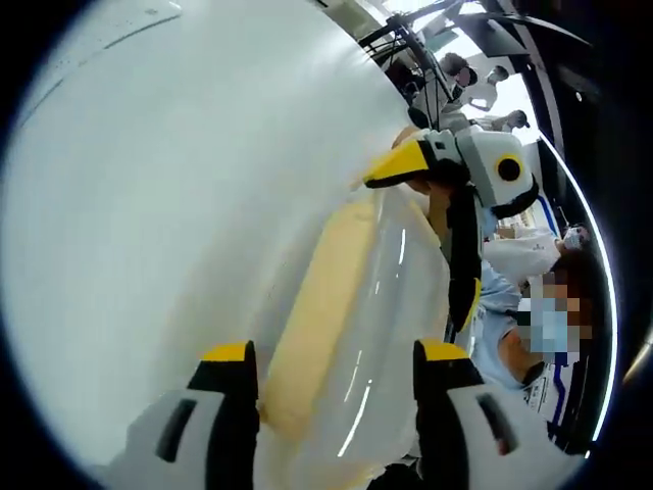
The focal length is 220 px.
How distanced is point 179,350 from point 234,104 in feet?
0.643

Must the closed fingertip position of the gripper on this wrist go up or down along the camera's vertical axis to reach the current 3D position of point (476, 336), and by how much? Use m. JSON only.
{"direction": "down", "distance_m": 0.141}

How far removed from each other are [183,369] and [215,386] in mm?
58

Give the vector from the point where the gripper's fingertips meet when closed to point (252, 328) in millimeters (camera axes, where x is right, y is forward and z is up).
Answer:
(-53, 10, -8)

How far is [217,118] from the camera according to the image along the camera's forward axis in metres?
0.135

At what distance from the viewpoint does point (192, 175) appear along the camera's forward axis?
11.9 cm

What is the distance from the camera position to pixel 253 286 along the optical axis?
0.142m

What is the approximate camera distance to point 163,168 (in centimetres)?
10.4

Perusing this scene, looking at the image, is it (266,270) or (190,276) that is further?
(266,270)

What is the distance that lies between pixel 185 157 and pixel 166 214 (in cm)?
4.4

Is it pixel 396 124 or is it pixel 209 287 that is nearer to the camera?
pixel 209 287

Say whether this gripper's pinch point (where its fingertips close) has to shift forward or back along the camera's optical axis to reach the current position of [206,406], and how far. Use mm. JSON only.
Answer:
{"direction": "back", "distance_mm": 75}

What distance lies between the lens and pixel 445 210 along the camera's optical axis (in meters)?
0.195

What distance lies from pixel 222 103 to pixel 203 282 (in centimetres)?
14.7

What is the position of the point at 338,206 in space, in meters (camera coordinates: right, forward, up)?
(0.006, 0.217, 0.038)

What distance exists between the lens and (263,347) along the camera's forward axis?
13.6 centimetres

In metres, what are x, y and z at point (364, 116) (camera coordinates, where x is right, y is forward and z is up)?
(0.052, 0.299, 0.204)

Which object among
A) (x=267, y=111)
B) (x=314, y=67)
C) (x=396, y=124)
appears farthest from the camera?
(x=396, y=124)

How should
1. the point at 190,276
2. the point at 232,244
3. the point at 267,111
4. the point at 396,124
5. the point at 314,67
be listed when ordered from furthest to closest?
1. the point at 396,124
2. the point at 314,67
3. the point at 267,111
4. the point at 232,244
5. the point at 190,276

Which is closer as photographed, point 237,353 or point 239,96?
point 237,353

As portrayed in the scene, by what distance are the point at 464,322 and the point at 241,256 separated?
0.179 m

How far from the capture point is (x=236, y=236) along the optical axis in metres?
0.138

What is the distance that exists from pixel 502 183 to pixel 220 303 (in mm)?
242

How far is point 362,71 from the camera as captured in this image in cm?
35.0

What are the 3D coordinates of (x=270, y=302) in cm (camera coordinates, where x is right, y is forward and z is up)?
(-4.5, 14.8, -4.2)

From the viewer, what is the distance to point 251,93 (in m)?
0.159

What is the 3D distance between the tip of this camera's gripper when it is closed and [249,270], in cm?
6.6
